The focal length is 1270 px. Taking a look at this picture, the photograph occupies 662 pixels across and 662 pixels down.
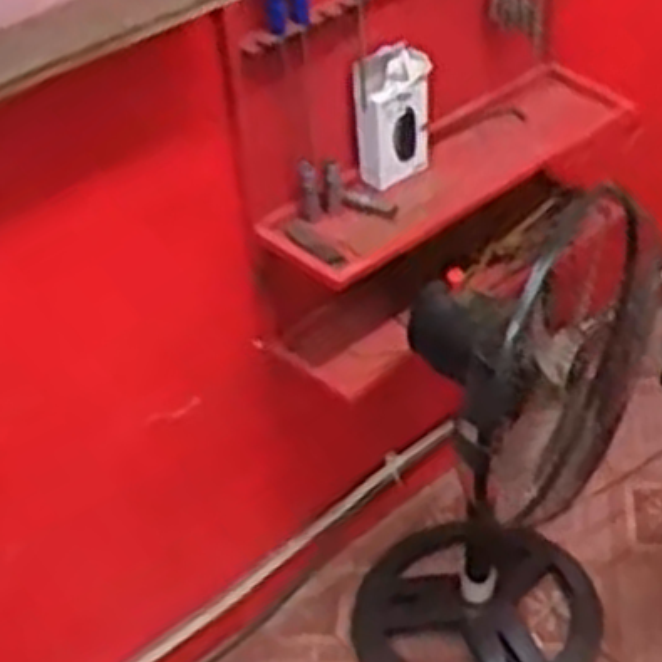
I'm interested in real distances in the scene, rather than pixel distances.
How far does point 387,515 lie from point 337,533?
0.371 feet

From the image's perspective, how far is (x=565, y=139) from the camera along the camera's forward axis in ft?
5.44

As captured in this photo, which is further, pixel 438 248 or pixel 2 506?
pixel 438 248

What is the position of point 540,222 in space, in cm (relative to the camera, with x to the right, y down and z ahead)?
(28.5, -14.8, 172.9)

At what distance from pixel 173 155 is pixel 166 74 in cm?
14.2

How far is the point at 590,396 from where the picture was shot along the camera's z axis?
1503 mm

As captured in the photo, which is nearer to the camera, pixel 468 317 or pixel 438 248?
pixel 468 317

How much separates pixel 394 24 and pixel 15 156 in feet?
1.78

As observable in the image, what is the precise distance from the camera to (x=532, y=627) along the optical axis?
6.202 ft

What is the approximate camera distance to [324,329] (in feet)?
5.68

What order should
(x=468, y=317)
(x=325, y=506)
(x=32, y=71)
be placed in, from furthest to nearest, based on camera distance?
(x=325, y=506) → (x=468, y=317) → (x=32, y=71)

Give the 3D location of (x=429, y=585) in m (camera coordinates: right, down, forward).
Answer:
(0.156, 0.404, 1.980)

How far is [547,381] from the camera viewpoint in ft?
4.69

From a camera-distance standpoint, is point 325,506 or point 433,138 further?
point 325,506

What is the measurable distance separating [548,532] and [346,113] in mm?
766

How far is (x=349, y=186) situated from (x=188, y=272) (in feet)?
0.74

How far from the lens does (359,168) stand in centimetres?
159.9

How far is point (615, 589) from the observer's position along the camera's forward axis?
2.01 metres

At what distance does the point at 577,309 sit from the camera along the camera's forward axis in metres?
1.50

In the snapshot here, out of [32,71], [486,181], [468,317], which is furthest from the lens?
[486,181]

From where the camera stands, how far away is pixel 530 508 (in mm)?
1546

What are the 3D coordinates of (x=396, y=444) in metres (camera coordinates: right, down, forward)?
(0.100, 0.174, 1.932)

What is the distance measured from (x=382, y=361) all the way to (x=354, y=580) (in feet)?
1.84
